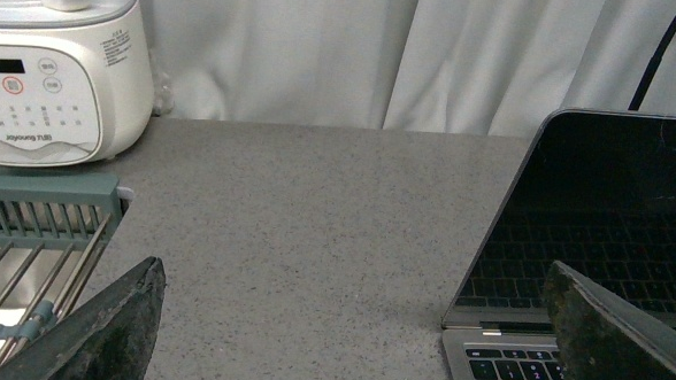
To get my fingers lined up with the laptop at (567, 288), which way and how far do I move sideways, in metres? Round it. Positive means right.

+0.04

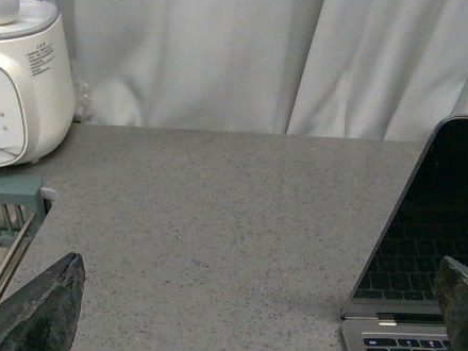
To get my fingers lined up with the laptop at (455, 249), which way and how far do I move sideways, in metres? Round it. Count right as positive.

+0.15

